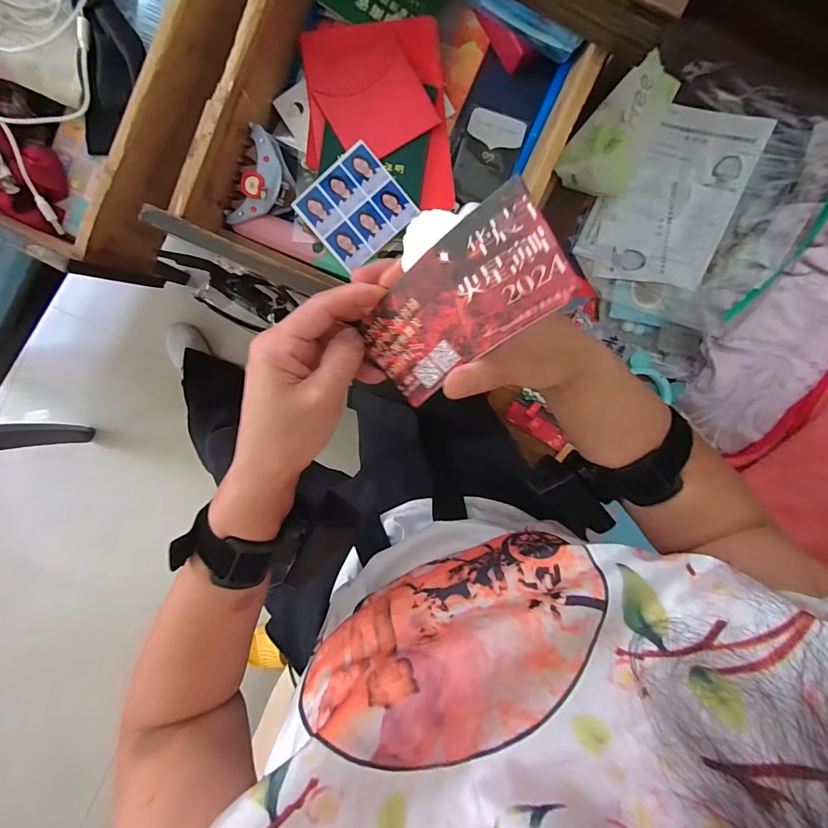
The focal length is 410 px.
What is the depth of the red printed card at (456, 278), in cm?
20.8
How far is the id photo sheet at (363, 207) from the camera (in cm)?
38.0
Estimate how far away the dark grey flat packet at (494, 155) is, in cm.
40.4
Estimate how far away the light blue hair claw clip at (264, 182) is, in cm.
37.8
